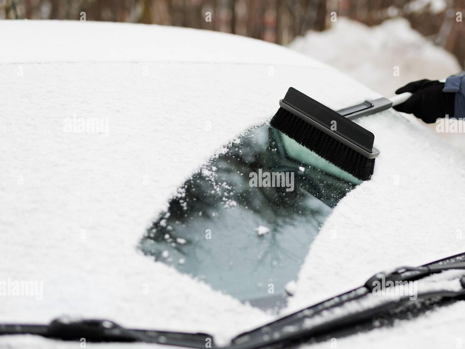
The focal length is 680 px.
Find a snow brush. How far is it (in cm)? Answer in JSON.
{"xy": [338, 128], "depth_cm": 152.7}
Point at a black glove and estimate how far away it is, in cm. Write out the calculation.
Location: (427, 100)
Endpoints: (396, 93), (454, 105)
Apparent span = sqrt((454 - 396)**2 + (105 - 93)**2) = 59 px
True span ~ 14.9 cm
Depth = focal length * true span / apparent span = 680 * 14.9 / 59 = 171.7 cm
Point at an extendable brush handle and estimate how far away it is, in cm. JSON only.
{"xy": [398, 98], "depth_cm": 174.1}
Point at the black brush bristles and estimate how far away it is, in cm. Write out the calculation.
Location: (323, 144)
Endpoints: (274, 115), (372, 173)
Apparent span = sqrt((372 - 274)**2 + (173 - 115)**2) = 114 px
True span ~ 24.7 cm
Depth = focal length * true span / apparent span = 680 * 24.7 / 114 = 147.3 cm
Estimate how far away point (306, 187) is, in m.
1.372
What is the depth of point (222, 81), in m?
1.552
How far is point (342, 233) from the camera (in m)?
1.300
